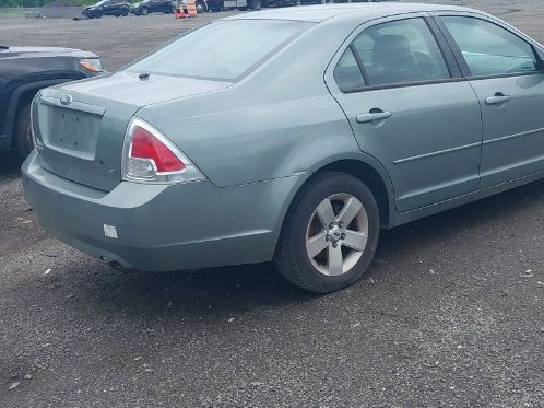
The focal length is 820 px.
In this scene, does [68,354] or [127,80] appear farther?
[127,80]

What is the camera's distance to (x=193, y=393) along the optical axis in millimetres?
3767

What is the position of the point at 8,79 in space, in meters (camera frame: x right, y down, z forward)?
(-2.46, -1.17, 7.92)

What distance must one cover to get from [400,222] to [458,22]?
5.18ft

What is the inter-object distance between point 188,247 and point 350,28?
1.77m

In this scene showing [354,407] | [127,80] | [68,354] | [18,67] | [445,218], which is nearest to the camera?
[354,407]

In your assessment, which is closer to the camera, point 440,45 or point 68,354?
point 68,354

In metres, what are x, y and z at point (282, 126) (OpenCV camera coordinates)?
(0.06, -0.42, 4.44)

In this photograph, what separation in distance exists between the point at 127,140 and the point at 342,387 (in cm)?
168

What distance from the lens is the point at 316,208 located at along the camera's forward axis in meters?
4.57

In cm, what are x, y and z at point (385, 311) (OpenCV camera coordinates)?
(63, 59, 450)

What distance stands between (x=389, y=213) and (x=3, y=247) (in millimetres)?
2898

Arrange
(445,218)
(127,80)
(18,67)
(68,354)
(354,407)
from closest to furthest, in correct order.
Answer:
(354,407), (68,354), (127,80), (445,218), (18,67)

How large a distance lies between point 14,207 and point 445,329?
437cm

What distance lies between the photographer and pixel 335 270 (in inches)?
187

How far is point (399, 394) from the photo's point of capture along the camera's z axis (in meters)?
3.60

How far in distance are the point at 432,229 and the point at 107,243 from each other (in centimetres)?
250

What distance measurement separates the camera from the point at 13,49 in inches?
335

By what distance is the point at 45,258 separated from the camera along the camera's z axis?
5.79 meters

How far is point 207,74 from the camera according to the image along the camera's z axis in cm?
490

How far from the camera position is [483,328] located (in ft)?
13.7

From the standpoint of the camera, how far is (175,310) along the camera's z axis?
4.73 metres

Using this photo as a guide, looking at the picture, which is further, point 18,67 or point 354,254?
point 18,67
